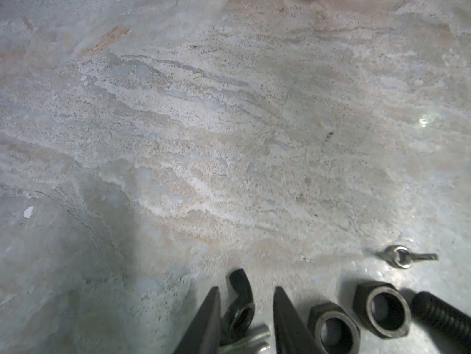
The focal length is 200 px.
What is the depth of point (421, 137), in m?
0.141
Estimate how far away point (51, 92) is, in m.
0.179
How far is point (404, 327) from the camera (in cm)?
10.3
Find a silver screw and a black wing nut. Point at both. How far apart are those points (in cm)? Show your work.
Silver screw: pixel (244, 340), depth ≈ 11.2 cm
Black wing nut: pixel (239, 306), depth ≈ 10.9 cm
Gap across the image ≈ 2.0 cm
Depth gap = 11.2 - 10.9 = 0.3 cm
Straight-line distance = √(gap across the image² + depth gap²) = √(2.0² + 0.3²) = 2.0 cm
